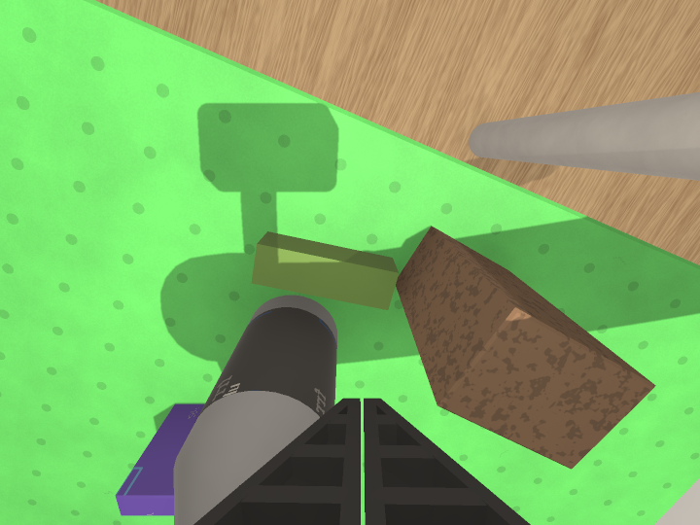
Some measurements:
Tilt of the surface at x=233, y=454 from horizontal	65°
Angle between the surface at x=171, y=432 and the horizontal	90°
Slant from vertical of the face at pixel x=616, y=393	90°
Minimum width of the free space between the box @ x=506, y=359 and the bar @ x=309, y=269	0.004m
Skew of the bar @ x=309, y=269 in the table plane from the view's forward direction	76°
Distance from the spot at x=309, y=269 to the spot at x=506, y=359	0.092m
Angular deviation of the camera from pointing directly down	19°
